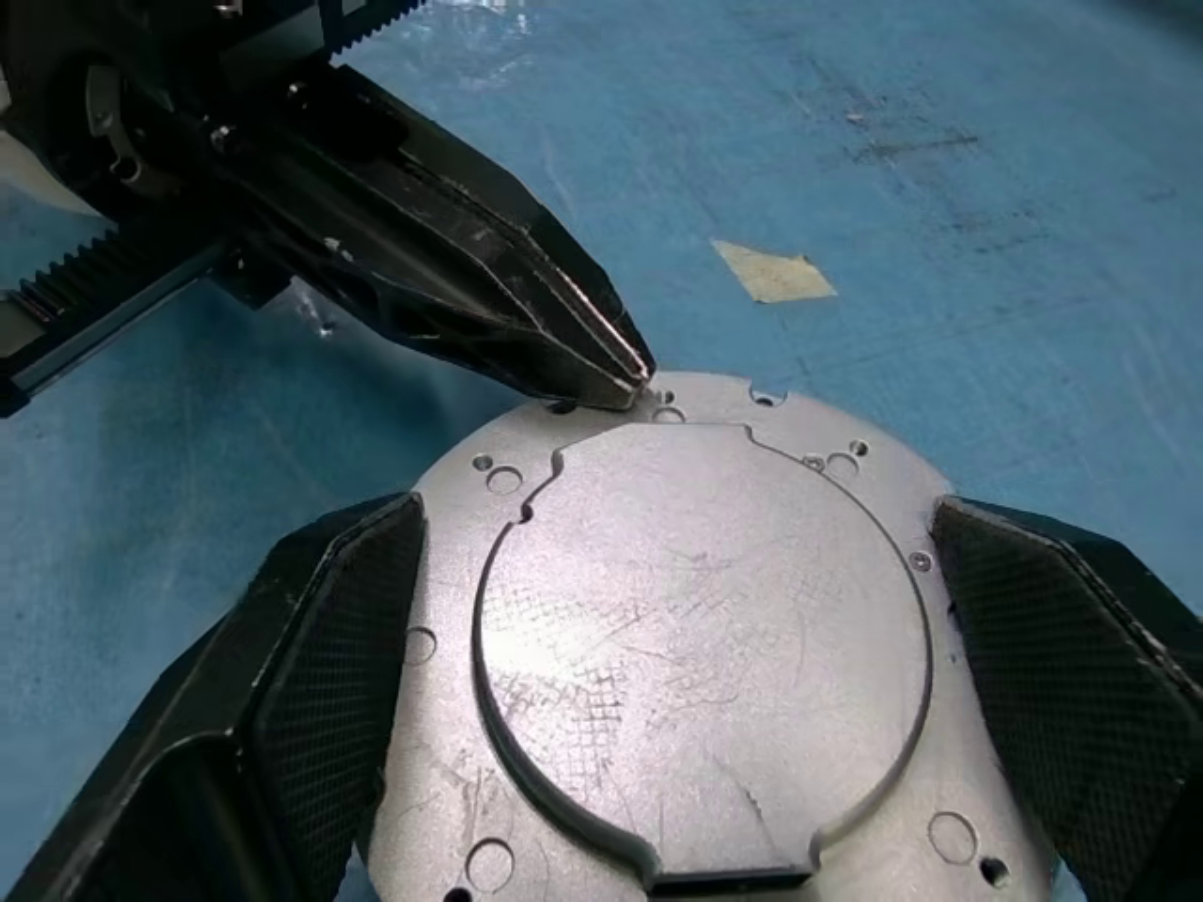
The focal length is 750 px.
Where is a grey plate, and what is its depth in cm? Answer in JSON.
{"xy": [687, 671], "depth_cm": 8.2}
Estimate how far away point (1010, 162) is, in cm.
25.5
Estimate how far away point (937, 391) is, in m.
0.184
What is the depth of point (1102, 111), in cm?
28.5
